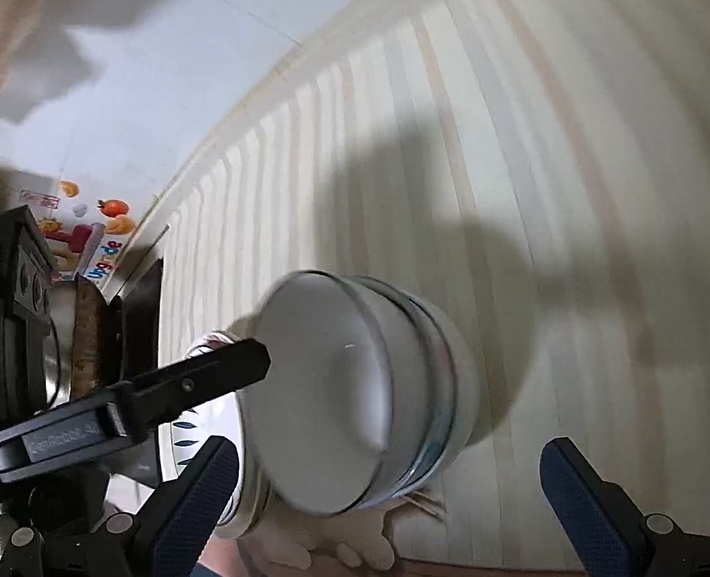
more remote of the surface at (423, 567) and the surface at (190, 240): The surface at (190, 240)
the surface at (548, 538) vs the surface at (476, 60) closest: The surface at (548, 538)
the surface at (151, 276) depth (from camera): 0.698 m
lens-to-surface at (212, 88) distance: 0.421 m
